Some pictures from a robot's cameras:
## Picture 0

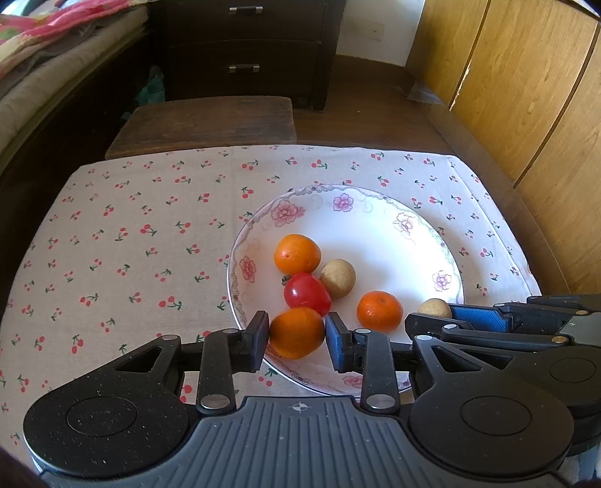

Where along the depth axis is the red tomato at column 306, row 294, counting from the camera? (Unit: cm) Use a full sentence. The red tomato at column 306, row 294 has a depth from the camera of 19.4 centimeters.
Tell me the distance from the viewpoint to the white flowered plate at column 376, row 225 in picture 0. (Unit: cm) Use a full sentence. The white flowered plate at column 376, row 225 in picture 0 has a depth from the camera of 26.2 centimeters.
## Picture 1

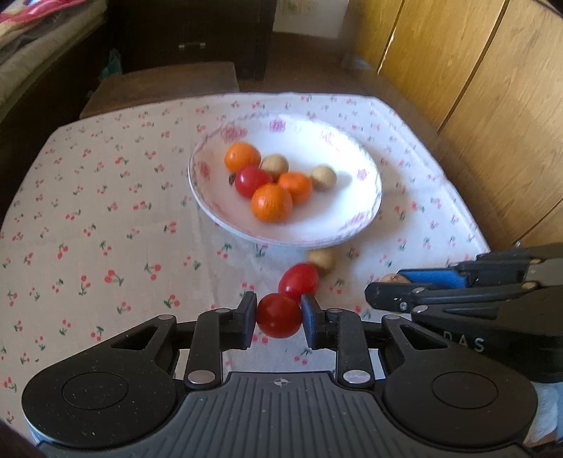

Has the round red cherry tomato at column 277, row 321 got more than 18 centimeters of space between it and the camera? no
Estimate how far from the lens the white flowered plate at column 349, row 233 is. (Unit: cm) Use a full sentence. Relative to the camera, the white flowered plate at column 349, row 233 sits at a depth of 20.6 centimeters.
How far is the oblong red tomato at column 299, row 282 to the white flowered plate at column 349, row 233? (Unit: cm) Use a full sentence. Measured in 3D, the distance from the oblong red tomato at column 299, row 282 to the white flowered plate at column 349, row 233 is 5.6 centimeters.
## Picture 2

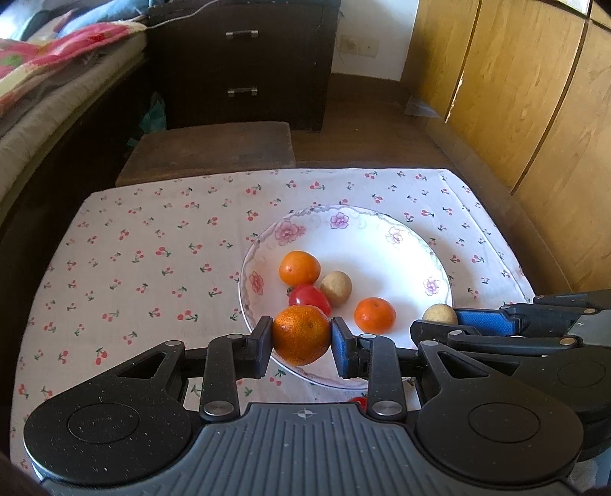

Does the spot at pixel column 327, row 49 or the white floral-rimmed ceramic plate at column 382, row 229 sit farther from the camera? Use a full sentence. Of the spot at pixel column 327, row 49 and the white floral-rimmed ceramic plate at column 382, row 229, the one farther from the camera is the spot at pixel column 327, row 49.
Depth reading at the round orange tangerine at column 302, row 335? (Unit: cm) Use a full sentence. Relative to the camera, the round orange tangerine at column 302, row 335 sits at a depth of 13.9 centimeters.
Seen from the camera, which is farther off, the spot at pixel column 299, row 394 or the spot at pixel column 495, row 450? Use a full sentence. Of the spot at pixel column 299, row 394 and the spot at pixel column 495, row 450, the camera is farther from the spot at pixel column 299, row 394.
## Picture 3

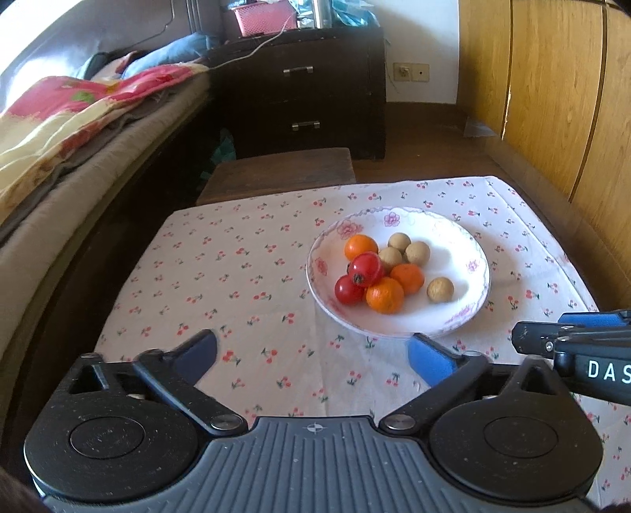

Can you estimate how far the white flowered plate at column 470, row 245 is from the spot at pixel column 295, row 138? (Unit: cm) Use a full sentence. The distance separating the spot at pixel column 295, row 138 and the white flowered plate at column 470, row 245 is roughly 83.8 centimeters.
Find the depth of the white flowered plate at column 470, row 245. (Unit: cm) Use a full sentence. The white flowered plate at column 470, row 245 appears at a camera distance of 29.1 centimeters.
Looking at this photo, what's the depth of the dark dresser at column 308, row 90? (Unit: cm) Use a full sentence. The distance from the camera to the dark dresser at column 308, row 90 is 85.1 centimeters.
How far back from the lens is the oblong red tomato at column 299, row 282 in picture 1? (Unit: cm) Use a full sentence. The camera sees the oblong red tomato at column 299, row 282 in picture 1 at a depth of 19.2 centimeters.
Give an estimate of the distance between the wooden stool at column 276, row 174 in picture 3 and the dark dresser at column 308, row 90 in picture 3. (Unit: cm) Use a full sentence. Between the wooden stool at column 276, row 174 in picture 3 and the dark dresser at column 308, row 90 in picture 3, the distance is 53.0 centimeters.
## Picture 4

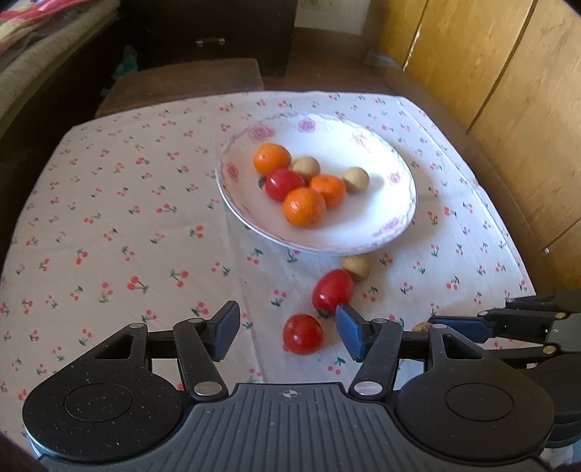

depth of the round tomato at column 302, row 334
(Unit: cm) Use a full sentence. The round tomato at column 302, row 334 has a depth from the camera of 17.3 centimeters.
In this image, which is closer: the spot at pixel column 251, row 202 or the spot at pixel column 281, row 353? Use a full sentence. In the depth comparison of the spot at pixel column 251, row 202 and the spot at pixel column 281, row 353, the closer one is the spot at pixel column 281, row 353.
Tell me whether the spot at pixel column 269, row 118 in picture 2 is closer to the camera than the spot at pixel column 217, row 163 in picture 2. no
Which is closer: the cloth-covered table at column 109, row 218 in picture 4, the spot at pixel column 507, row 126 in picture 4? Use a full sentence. Of the cloth-covered table at column 109, row 218 in picture 4 and the spot at pixel column 507, row 126 in picture 4, the shallower in depth is the cloth-covered table at column 109, row 218 in picture 4.
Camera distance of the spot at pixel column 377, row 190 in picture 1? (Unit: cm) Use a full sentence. The distance between the lens and the spot at pixel column 377, row 190 in picture 1 is 24.1 centimeters.
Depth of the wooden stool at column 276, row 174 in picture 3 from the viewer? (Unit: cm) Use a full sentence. From where the picture was taken, the wooden stool at column 276, row 174 in picture 3 is about 51.8 centimeters away.
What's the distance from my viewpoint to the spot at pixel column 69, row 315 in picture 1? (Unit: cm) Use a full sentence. The photo places the spot at pixel column 69, row 315 in picture 1 at a depth of 16.1 centimeters.
